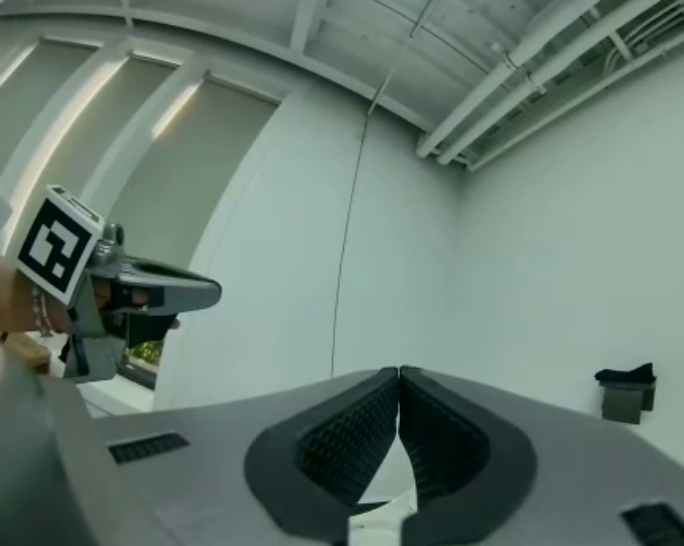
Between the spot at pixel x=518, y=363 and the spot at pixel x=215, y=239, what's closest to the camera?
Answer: Depth-wise, of the spot at pixel x=518, y=363 and the spot at pixel x=215, y=239, the nearer is the spot at pixel x=518, y=363.
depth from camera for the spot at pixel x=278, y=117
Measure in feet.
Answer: From the lens, the spot at pixel x=278, y=117 is about 4.7 feet away.
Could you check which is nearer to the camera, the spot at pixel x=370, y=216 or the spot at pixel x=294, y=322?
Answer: Between the spot at pixel x=370, y=216 and the spot at pixel x=294, y=322, the one more in the foreground is the spot at pixel x=294, y=322.
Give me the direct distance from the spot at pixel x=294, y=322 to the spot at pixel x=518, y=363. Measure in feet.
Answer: As the crow flies, the spot at pixel x=294, y=322 to the spot at pixel x=518, y=363 is 3.7 feet.
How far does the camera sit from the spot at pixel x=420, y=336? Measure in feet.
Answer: Looking through the camera, the spot at pixel x=420, y=336 is about 4.8 feet away.
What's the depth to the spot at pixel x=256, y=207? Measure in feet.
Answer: The estimated depth of the spot at pixel x=256, y=207 from the camera is 4.3 feet.
